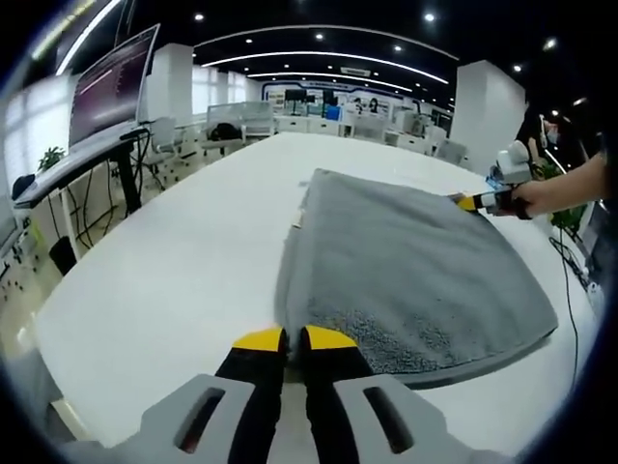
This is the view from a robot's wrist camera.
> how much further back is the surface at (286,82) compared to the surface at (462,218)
Depth difference is 490 centimetres.
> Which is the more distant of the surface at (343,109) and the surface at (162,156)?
The surface at (343,109) is further away.
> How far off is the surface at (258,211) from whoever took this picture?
I'd say 26 centimetres.
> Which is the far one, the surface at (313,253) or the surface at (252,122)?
the surface at (252,122)
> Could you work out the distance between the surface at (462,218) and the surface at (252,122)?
It comes to 278 centimetres.
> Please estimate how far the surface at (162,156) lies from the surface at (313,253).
roughly 294 centimetres
